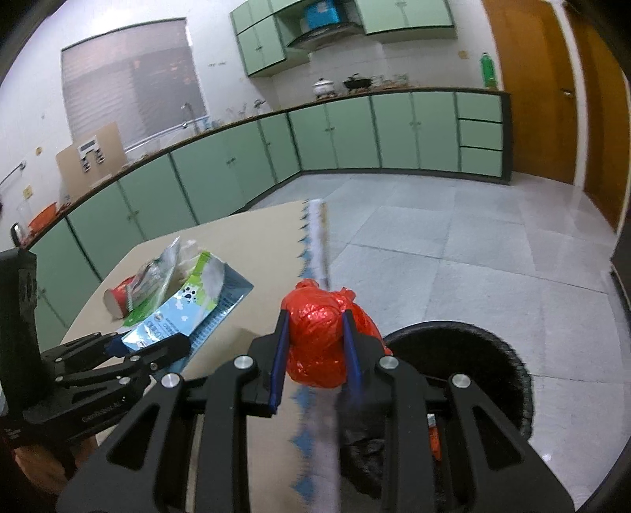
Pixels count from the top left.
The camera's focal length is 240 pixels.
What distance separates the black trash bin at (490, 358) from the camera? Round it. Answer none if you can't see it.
0.3 m

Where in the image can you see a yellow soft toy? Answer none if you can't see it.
none

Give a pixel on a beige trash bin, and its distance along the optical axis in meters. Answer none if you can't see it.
none

